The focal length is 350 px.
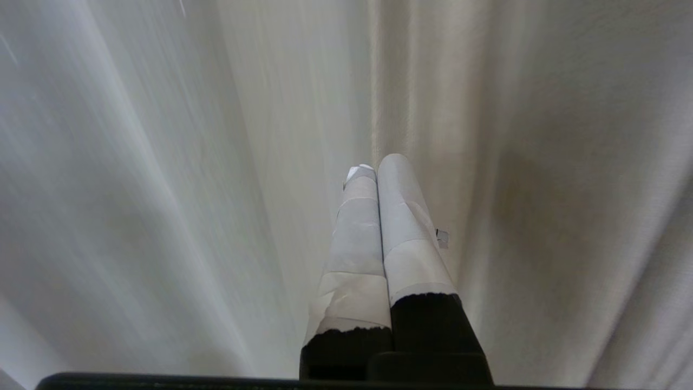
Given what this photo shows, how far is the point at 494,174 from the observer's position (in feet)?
0.752

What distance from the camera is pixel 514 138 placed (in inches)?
8.33

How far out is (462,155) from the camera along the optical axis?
9.16 inches

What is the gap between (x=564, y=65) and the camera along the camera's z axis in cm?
18.1

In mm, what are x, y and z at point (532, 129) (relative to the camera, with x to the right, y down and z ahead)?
(108, -39, 203)

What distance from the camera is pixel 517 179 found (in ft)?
0.729

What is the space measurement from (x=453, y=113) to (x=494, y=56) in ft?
0.129

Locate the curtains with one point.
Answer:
(389,97)

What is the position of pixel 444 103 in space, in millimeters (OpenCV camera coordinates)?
(60, -58, 217)

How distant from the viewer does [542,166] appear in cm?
21.0

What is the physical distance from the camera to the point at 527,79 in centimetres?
19.2

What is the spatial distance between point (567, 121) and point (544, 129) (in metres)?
0.012

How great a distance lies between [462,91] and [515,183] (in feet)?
0.227

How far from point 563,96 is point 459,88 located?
2.19 inches

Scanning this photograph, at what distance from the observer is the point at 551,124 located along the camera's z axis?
0.197 meters
